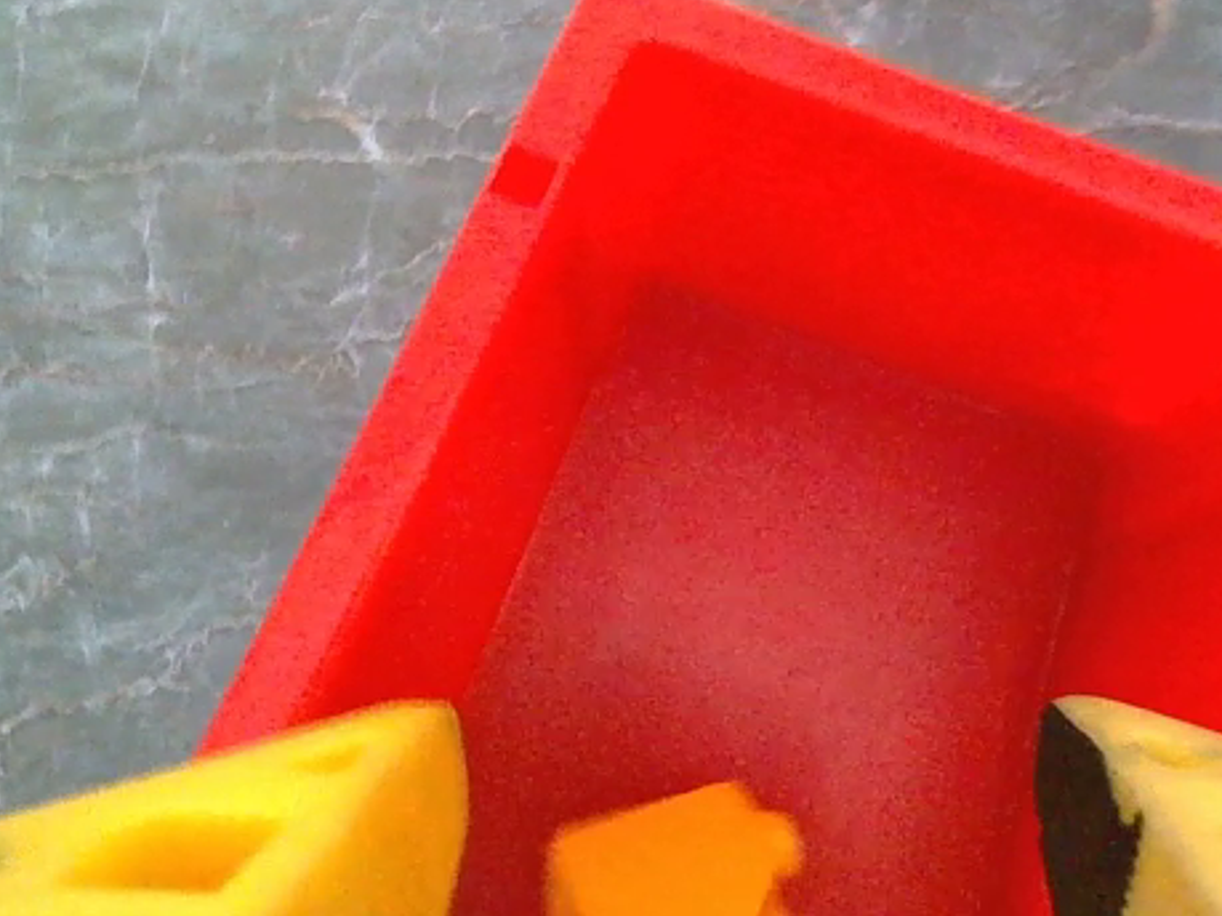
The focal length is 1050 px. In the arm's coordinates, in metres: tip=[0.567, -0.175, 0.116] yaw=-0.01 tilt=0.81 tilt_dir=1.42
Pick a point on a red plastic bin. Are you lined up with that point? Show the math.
Red plastic bin: pixel (837, 414)
Spot straight below the gripper: (665, 756)
Offset right in the image ~ 0.032 m
Offset up in the image ~ 0.062 m
Image right, in the arm's axes = (cos(yaw), sin(yaw)) = (cos(-0.01), sin(-0.01)) = (1.000, -0.010)
Image up, in the arm's axes = (-sin(yaw), cos(yaw)) = (0.010, 1.000)
Move = offset right * image right + offset up * image up = 0.032 * (1.000, -0.010) + 0.062 * (0.010, 1.000) = (0.033, 0.062) m
New position = tip + move = (0.567, -0.175) + (0.033, 0.062) = (0.600, -0.113) m
Length of the move = sqrt(0.033**2 + 0.062**2) = 0.070 m
Lined up (within 0.02 m)? 0.070 >= 0.02, so no
